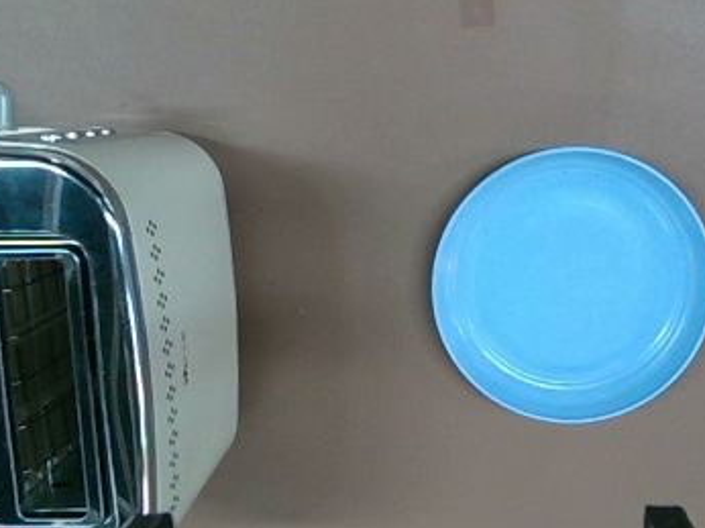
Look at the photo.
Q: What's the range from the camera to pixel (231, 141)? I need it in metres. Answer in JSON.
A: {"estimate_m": 0.569}
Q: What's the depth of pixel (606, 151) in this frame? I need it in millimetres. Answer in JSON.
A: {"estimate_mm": 515}
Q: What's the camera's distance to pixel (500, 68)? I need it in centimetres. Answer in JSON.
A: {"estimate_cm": 53.2}
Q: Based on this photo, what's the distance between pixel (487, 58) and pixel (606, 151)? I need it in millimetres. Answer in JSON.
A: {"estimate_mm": 104}
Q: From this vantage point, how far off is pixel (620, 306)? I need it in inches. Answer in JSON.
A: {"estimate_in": 21.6}
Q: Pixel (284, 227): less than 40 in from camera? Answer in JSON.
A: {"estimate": true}
